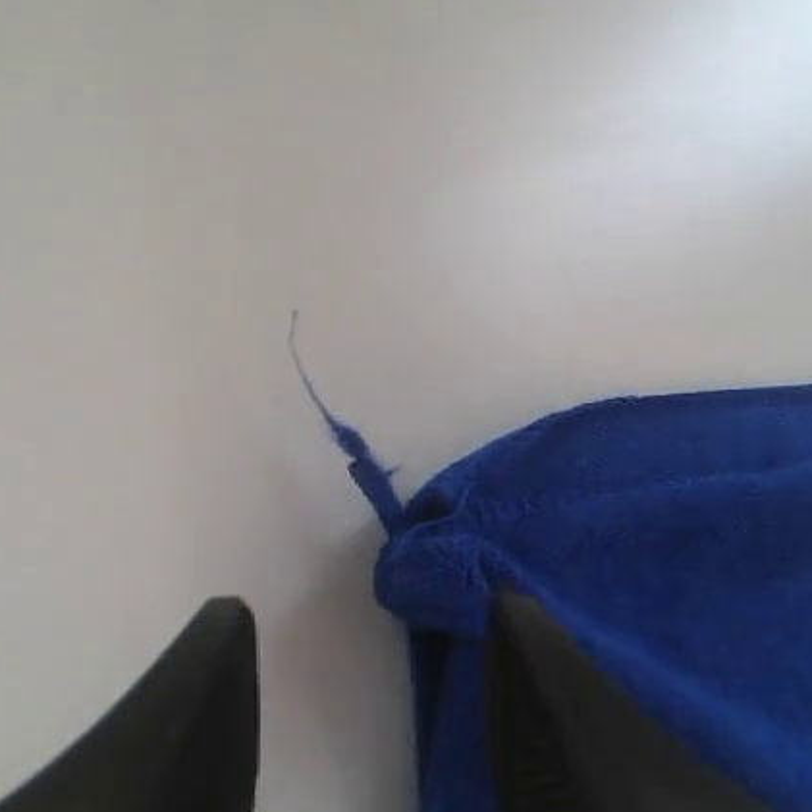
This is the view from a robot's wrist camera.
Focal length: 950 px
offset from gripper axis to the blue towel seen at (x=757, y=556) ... 10.9cm right, 5.8cm down
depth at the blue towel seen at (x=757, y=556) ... 26.4cm
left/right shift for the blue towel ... 10.9cm right
